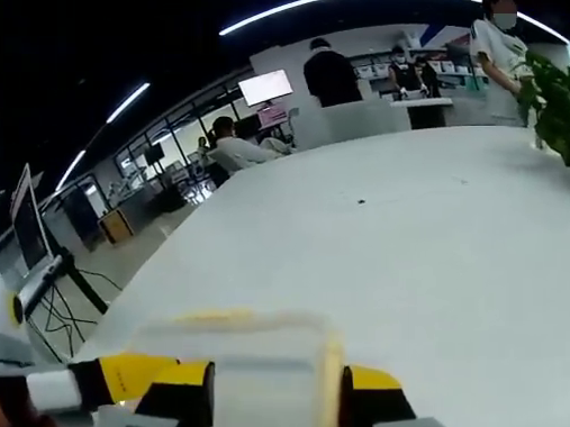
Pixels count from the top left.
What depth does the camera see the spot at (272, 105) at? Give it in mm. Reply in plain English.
I'd say 2732 millimetres.
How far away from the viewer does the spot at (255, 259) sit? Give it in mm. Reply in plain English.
349 millimetres from the camera.
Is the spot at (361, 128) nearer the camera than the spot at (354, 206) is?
No.
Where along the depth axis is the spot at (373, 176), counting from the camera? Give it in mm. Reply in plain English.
It's roughly 487 millimetres from the lens.
